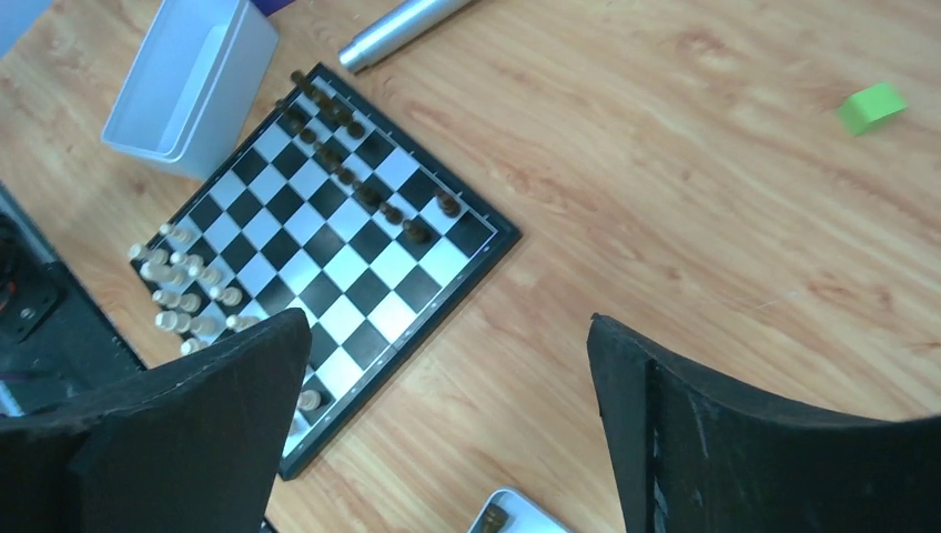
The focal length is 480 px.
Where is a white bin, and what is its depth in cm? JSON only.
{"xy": [178, 100], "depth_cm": 53.5}
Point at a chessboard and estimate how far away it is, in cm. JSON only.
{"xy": [331, 227], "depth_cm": 43.4}
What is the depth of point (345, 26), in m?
0.510
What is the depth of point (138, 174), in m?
0.528
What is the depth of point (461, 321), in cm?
40.2
